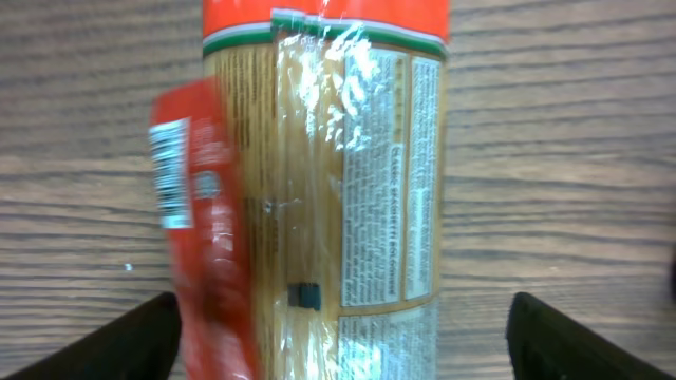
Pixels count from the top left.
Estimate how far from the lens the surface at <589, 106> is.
approx. 14.2 centimetres
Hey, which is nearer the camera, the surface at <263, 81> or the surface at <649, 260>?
the surface at <263, 81>
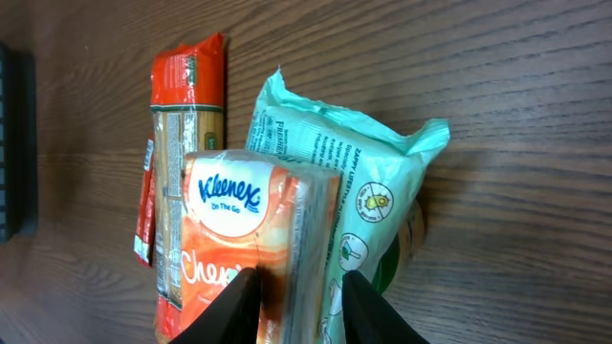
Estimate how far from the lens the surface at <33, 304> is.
approx. 58.4 centimetres
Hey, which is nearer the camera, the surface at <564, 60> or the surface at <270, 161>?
the surface at <270, 161>
